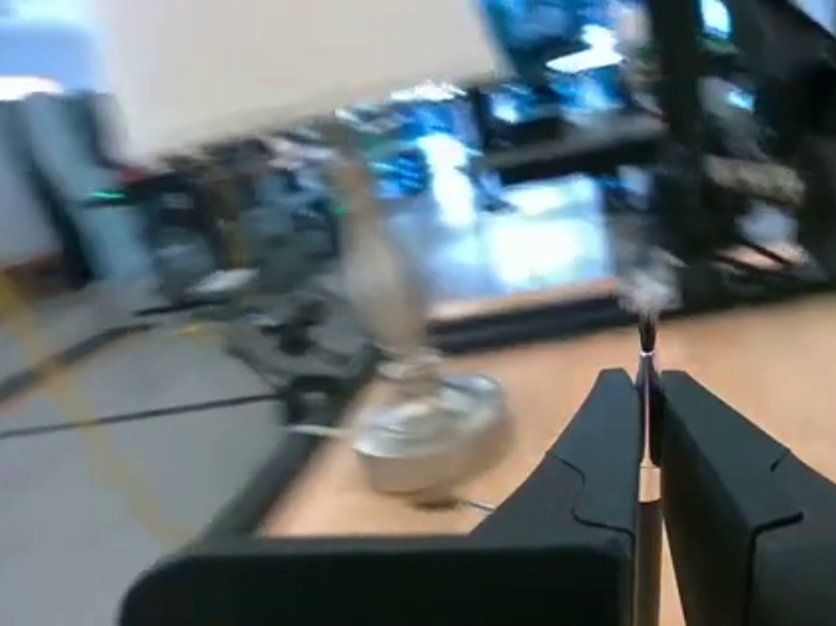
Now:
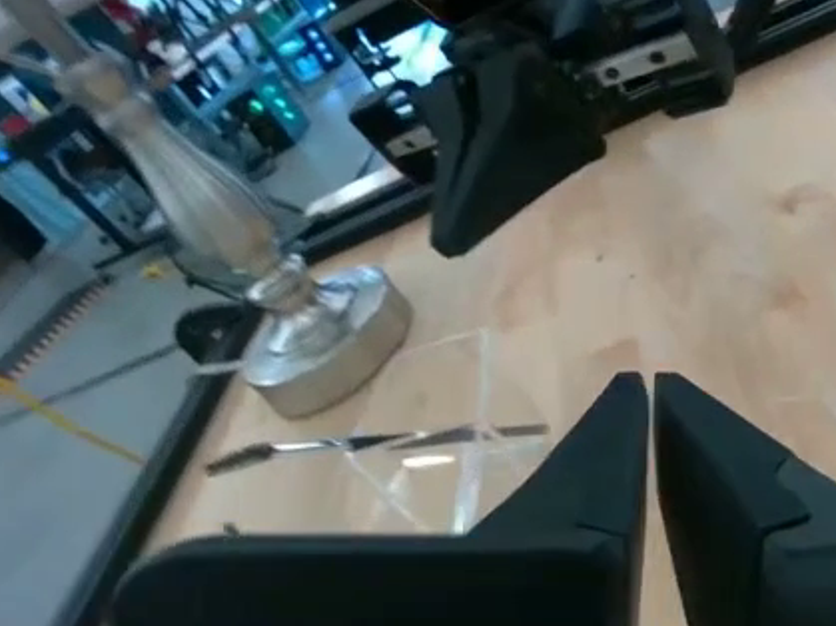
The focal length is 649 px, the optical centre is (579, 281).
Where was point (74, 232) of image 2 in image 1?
[128, 276]
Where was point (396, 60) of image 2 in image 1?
[504, 205]
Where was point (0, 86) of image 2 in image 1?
hidden
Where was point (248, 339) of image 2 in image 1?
[347, 412]
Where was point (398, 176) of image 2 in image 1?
[503, 305]
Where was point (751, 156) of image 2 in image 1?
out of view
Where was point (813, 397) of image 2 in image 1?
out of view
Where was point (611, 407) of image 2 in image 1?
on the gripper
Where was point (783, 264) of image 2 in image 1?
out of view
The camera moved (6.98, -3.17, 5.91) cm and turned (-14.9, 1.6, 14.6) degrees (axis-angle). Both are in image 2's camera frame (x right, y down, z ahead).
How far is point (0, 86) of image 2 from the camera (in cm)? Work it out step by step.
Same point in image 1: hidden, so can't triangulate
Depth ≈ 347.3 cm
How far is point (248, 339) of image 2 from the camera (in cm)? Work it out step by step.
Same point in image 1: (347, 412)
Lens distortion: small
Without the rotation = (347, 412) rotated by (14.9, -1.6, -14.6) degrees = (352, 299)
Shift in x = 352 - 248 = 104 px
Pixels from centre = 352 - 579 = -227 px
Depth = (focal length · move right - pixels from centre · move ahead) / shift = (649 · 6.98 - (-227) · 5.91) / 104 = (4530.02 - (-1341.57)) / 104 = 5871.59 / 104 = 56.5 cm
